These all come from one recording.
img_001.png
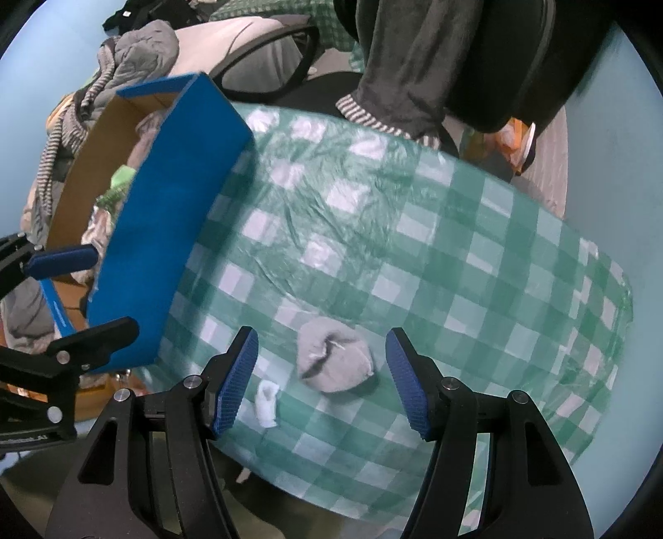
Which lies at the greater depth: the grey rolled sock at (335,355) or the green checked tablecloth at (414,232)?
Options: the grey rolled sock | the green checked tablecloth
the green checked tablecloth
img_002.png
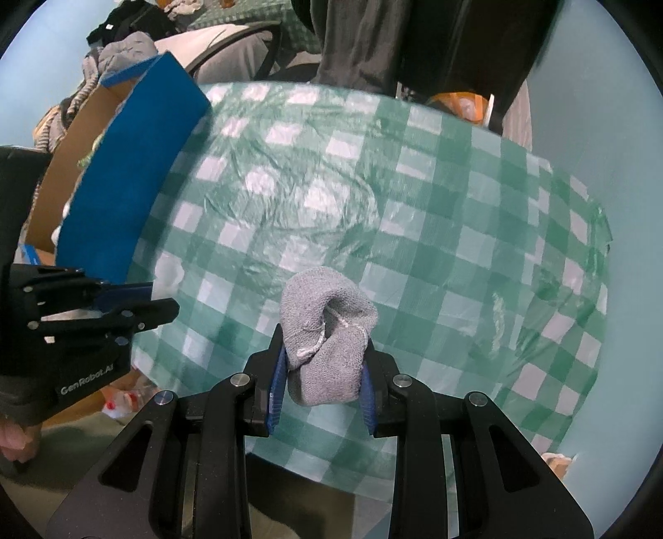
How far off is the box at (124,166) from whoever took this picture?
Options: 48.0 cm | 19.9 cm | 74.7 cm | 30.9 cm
19.9 cm
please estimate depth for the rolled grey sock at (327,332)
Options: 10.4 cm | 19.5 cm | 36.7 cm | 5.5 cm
10.4 cm
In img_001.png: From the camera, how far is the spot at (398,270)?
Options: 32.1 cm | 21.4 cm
21.4 cm
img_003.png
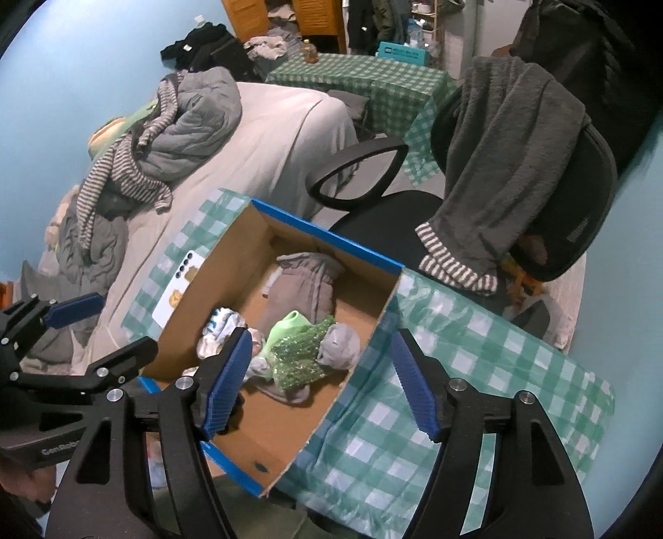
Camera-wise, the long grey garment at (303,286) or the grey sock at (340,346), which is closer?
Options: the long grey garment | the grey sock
the grey sock
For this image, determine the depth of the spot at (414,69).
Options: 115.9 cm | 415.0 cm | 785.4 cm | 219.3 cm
115.9 cm
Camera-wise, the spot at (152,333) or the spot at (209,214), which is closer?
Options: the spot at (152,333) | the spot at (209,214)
the spot at (152,333)
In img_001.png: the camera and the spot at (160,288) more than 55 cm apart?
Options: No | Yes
No
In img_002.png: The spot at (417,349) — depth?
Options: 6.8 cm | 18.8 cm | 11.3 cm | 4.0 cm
18.8 cm
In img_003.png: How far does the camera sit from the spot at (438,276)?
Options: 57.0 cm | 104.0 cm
57.0 cm
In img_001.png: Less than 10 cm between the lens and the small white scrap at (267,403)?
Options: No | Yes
No
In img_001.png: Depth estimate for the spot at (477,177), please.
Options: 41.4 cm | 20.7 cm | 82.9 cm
20.7 cm
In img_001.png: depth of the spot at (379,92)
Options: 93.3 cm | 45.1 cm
45.1 cm
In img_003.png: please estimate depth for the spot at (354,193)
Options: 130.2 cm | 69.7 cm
130.2 cm
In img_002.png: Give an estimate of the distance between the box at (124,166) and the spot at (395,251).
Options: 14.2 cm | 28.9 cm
28.9 cm
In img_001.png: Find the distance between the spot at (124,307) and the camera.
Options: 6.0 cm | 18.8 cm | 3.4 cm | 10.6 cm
18.8 cm
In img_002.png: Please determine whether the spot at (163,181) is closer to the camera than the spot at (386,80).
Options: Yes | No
Yes
